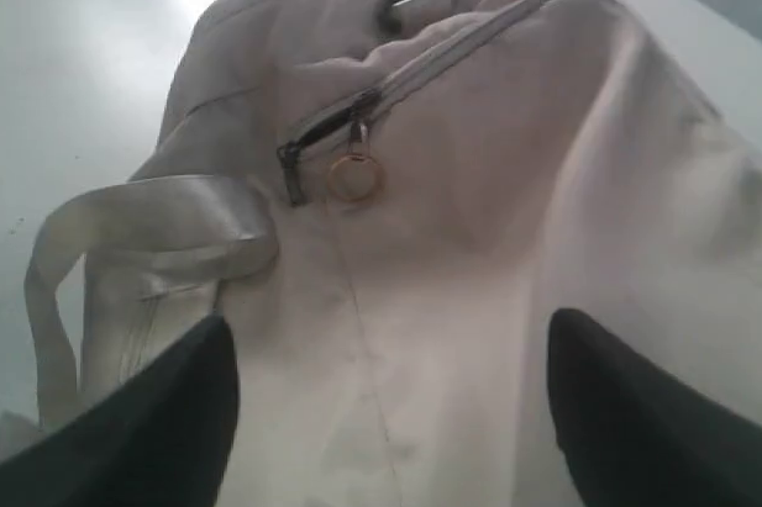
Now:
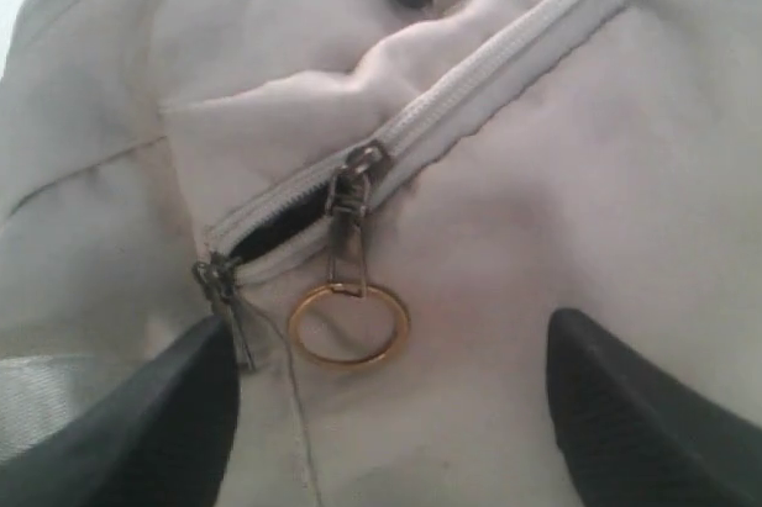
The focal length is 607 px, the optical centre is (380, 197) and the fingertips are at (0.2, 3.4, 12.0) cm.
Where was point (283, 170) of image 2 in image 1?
[330, 100]
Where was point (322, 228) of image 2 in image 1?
[347, 128]
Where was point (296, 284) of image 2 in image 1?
[330, 158]
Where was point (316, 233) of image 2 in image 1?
[344, 130]
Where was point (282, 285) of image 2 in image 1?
[322, 159]
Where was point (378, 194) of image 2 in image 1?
[375, 113]
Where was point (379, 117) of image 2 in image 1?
[375, 79]
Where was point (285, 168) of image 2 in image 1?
[331, 99]
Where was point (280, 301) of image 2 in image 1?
[321, 167]
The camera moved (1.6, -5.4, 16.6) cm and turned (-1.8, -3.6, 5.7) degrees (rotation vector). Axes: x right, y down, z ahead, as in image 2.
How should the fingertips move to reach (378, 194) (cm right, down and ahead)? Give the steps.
Same point in image 1: (375, 113)
Lens distortion: small
Corrected for the turn = (375, 113) rotated by (1.8, 3.6, -5.7) degrees = (404, 92)
Disparity in y = 92 - 194 = -102 px
Pixels from centre = 92 - 197 = -105 px
Depth = (focal length * move down - pixels from centre * move ahead) / disparity = (607 * (-5.4) - (-105) * 16.6) / (-102) = (-3277.8 - (-1743)) / (-102) = -1534.8 / (-102) = 15.0 cm
Right of the camera = (x - centre x) * depth / focal length = (378 - 380) * 15.0 / 607 = 0.0 cm
Down from the camera = (y - centre y) * depth / focal length = (194 - 197) * 15.0 / 607 = -0.1 cm
From the fingertips = (right, down, depth) - fingertips = (0.0, -0.1, 15.0) - (0.2, 3.4, 12.0) = (-0.2, -3.5, 3.0) cm
If I closed now, would that point be between the fingertips? no
